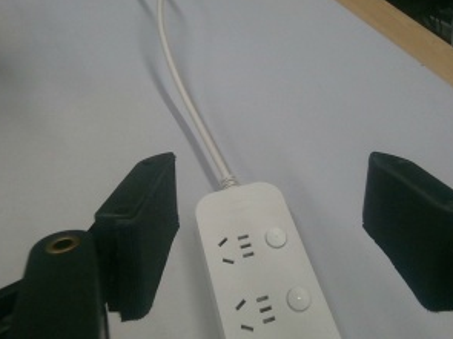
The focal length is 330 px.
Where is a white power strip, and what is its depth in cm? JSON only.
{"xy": [272, 304], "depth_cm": 20.2}
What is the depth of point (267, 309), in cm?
20.0
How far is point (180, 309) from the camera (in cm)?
22.7
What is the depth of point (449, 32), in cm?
156.1
